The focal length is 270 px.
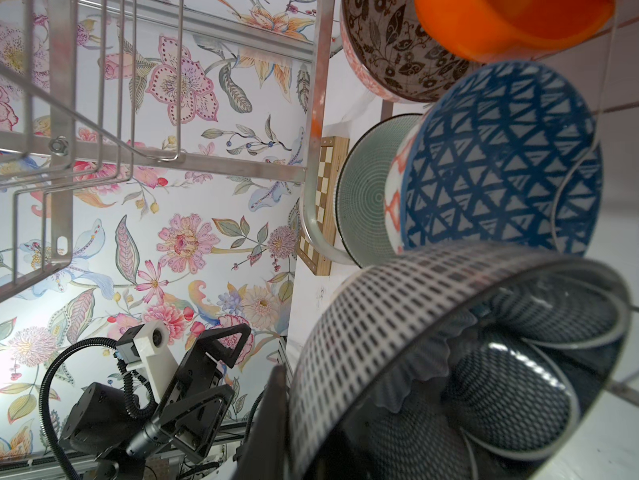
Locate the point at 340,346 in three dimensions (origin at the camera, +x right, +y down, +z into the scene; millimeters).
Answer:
(5, 24, 66)

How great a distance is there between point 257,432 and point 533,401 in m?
0.108

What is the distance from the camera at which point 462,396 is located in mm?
125

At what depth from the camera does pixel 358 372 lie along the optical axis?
0.189ft

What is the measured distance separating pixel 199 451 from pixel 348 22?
1.319 feet

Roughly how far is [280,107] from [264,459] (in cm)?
70.1

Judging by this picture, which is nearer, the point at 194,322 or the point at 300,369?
the point at 300,369

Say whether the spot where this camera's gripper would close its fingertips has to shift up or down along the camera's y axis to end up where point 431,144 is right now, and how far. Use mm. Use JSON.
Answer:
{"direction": "up", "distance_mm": 92}

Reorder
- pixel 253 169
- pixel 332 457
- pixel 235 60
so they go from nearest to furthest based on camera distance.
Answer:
pixel 332 457 < pixel 253 169 < pixel 235 60

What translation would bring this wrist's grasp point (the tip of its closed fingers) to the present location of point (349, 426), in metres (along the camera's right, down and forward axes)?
(0.020, 0.021, 0.013)

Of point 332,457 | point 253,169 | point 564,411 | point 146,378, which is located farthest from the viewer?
point 146,378

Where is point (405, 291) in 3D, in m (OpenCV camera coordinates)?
(0.020, 0.011, 0.067)

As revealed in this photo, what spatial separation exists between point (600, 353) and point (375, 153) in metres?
0.140

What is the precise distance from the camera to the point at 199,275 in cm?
69.5

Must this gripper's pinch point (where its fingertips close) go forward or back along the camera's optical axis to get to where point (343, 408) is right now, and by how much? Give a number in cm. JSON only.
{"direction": "back", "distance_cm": 4.1}

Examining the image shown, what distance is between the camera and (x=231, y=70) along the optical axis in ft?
1.947

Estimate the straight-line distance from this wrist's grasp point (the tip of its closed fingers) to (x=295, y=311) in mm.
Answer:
621

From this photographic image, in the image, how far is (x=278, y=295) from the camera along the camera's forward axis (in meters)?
0.803

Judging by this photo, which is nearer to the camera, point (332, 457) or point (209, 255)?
point (332, 457)

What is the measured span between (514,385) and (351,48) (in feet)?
0.632

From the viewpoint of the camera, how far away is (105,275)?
606 millimetres

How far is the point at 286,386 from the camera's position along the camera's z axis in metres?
0.088

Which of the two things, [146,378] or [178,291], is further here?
[178,291]

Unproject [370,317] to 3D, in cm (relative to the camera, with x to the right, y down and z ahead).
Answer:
(1.2, 1.7, 6.6)

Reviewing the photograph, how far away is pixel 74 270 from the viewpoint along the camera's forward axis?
1.895 ft

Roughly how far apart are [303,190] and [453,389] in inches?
6.58

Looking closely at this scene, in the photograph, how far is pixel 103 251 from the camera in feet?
1.939
